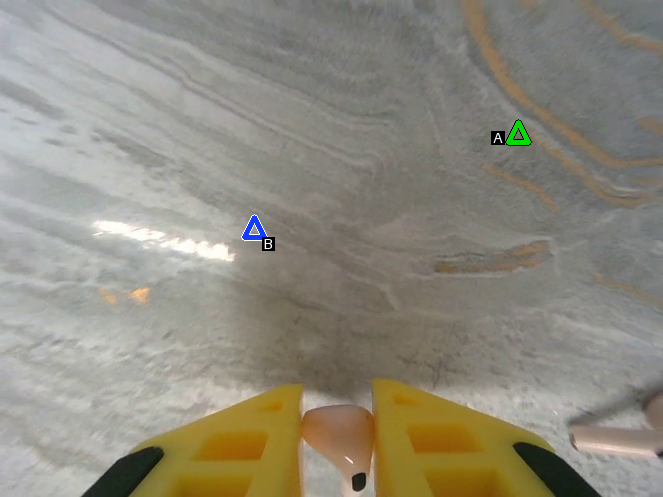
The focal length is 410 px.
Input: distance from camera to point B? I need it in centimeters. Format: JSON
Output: {"result_cm": 8}
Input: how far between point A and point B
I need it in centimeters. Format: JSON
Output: {"result_cm": 5}
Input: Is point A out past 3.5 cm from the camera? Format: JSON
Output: {"result": true}
